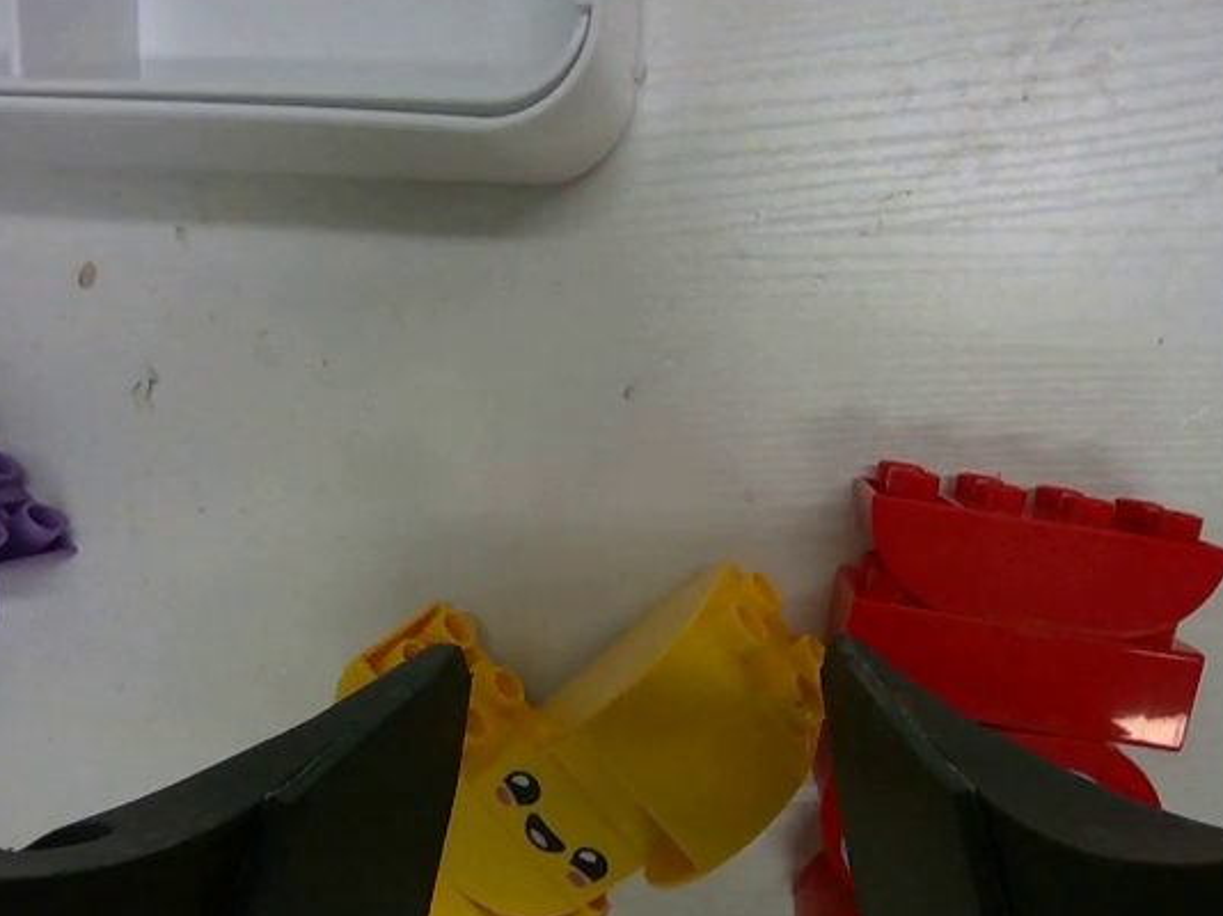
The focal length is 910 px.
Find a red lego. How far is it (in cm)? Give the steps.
Pixel: (1061, 559)
Endpoints: (867, 528), (1217, 583)
Apparent size = sqrt((1217 - 867)^2 + (583 - 528)^2) = 354 px
True size ≈ 6.2 cm
Depth = focal length * true size / apparent size = 910 * 6.2 / 354 = 15.9 cm
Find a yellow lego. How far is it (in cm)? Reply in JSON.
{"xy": [663, 759], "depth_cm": 15.6}
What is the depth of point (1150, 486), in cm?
18.7
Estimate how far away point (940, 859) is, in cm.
8.3
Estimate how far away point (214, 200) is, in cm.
19.3
